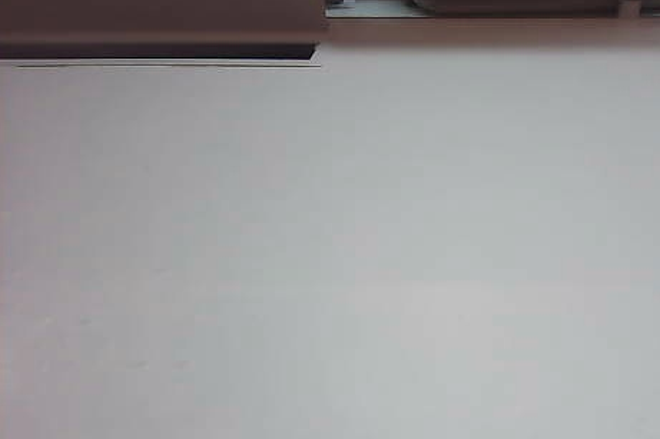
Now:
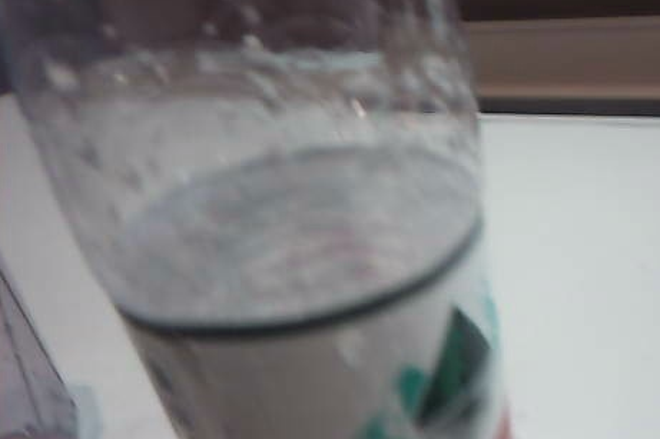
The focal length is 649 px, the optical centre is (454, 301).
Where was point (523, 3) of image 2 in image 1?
out of view
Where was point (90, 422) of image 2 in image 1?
out of view
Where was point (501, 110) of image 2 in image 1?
[81, 54]
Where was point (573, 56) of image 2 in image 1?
[148, 4]
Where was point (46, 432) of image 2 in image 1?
out of view
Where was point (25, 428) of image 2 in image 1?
out of view
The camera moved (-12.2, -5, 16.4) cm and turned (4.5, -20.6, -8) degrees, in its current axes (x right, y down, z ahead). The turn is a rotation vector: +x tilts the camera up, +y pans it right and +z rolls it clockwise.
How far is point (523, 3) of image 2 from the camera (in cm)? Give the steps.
Same point in image 1: out of view, so can't triangulate
Depth by eye ~ 60.4 cm
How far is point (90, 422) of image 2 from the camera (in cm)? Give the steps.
Same point in image 1: out of view, so can't triangulate
Depth by eye ~ 26.9 cm
